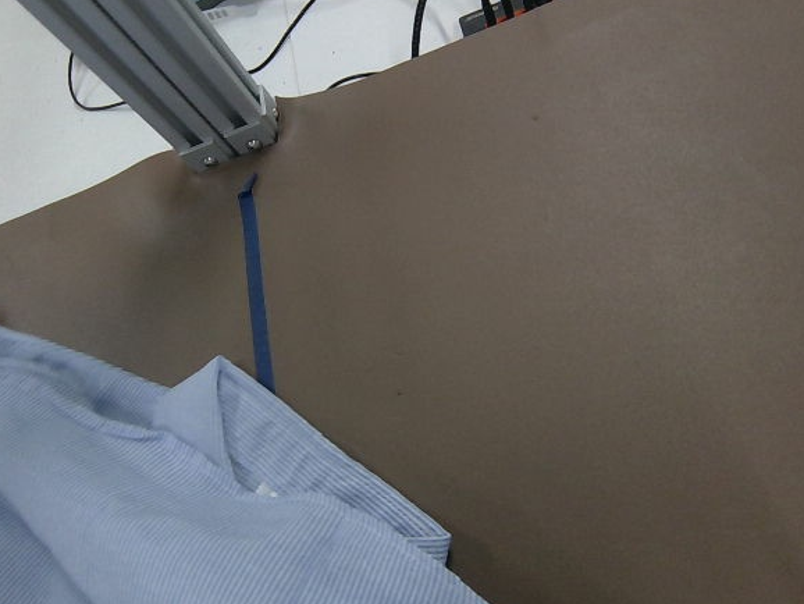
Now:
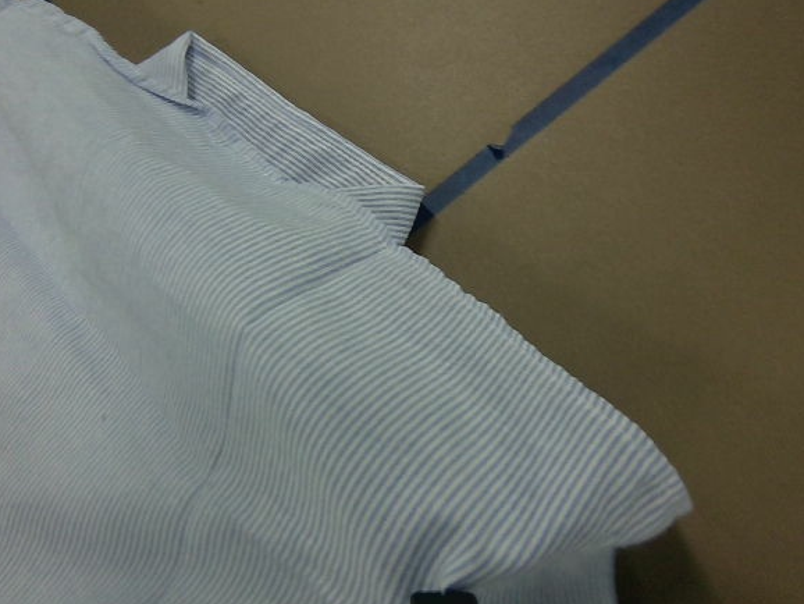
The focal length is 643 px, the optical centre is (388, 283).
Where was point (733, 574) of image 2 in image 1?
out of view
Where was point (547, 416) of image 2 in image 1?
out of view
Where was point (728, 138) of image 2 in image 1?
out of view
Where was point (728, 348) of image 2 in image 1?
out of view
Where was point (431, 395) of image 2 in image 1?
out of view
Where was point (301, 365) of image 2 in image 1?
out of view
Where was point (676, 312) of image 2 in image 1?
out of view
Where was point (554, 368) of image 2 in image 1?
out of view
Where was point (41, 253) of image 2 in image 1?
out of view
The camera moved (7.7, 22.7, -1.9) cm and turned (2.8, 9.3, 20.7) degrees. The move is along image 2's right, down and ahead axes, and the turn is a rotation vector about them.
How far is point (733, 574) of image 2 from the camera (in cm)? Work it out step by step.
In image 1: out of view, so can't triangulate
Depth by eye ≈ 18.8 cm
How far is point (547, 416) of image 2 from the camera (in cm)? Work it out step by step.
In image 1: out of view, so can't triangulate
Depth by eye ≈ 17.2 cm
